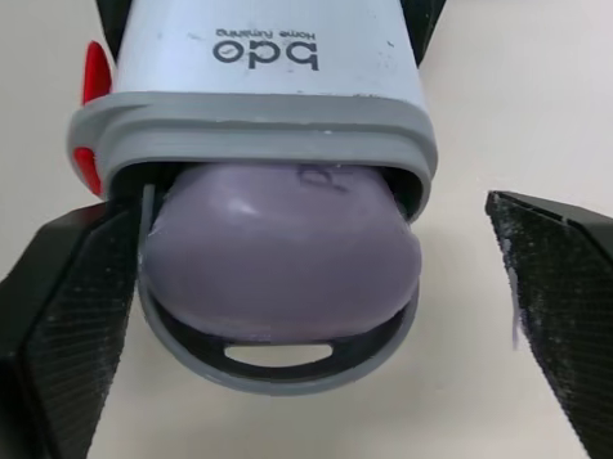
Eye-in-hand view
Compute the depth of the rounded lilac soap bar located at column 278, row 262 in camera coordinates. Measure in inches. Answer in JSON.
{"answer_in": 3.3}
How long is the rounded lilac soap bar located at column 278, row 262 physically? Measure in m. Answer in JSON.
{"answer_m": 0.047}
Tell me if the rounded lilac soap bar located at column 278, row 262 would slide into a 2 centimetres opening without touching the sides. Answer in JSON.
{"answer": false}
